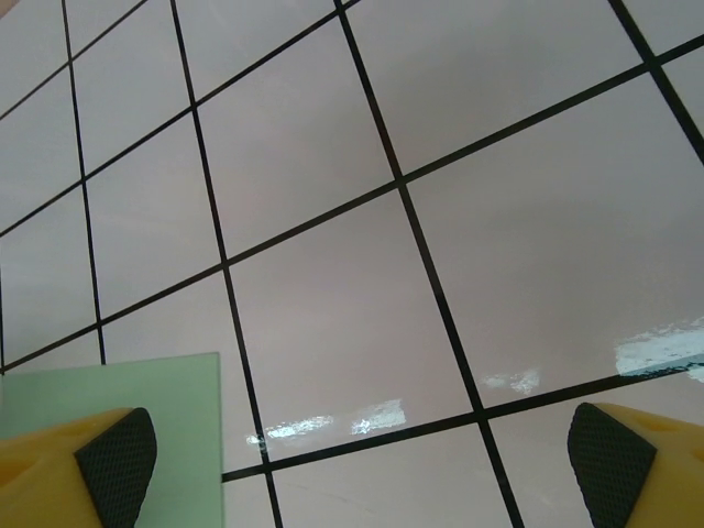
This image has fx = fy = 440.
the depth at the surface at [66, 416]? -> Its depth is about 25.9cm.
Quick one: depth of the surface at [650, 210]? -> Depth: 14.8cm.
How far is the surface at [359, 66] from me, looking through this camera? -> Maybe 20.7cm.
